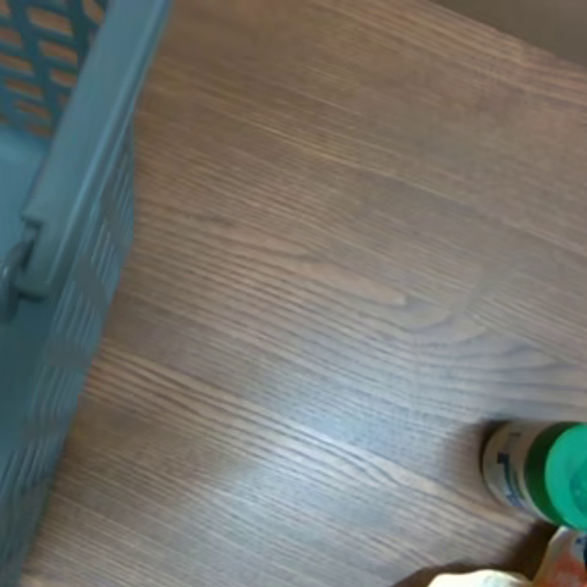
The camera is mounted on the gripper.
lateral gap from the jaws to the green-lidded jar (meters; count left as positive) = -0.184
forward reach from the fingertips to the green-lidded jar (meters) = 0.199
